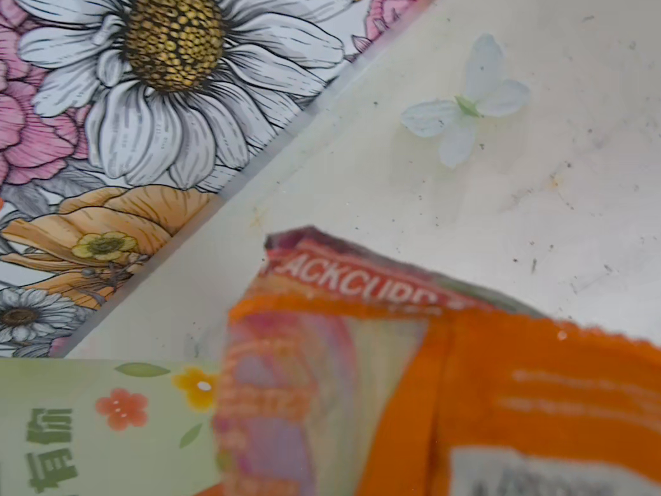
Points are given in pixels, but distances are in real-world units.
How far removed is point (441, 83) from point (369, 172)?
0.332ft

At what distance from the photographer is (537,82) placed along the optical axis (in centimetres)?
31.4

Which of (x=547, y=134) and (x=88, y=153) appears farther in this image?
(x=88, y=153)

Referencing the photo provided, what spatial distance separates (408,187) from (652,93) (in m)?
0.199

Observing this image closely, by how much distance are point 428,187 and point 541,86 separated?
0.119 metres

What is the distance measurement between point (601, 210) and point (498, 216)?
7.5 centimetres

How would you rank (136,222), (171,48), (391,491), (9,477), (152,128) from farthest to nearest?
(136,222) → (152,128) → (171,48) → (9,477) → (391,491)

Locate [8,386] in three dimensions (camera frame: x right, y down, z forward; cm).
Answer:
(-15.8, 6.6, 25.8)

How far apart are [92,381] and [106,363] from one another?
15 mm

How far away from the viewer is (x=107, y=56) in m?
0.419

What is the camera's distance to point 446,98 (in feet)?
1.207

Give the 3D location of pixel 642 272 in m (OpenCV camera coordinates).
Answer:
(0.200, 0.015, 0.238)

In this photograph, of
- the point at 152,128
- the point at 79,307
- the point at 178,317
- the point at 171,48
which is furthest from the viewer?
the point at 79,307

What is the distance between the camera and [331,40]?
17.89 inches

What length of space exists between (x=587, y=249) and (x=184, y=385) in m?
0.289

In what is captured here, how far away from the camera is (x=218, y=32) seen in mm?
423

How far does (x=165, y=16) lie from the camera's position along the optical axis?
1.322 ft

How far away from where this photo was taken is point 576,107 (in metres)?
0.289

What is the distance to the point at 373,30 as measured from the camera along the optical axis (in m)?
0.457

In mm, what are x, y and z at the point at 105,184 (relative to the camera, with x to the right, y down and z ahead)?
(-233, -64, 529)

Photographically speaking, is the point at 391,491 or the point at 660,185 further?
the point at 660,185

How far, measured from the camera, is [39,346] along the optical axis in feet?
2.438
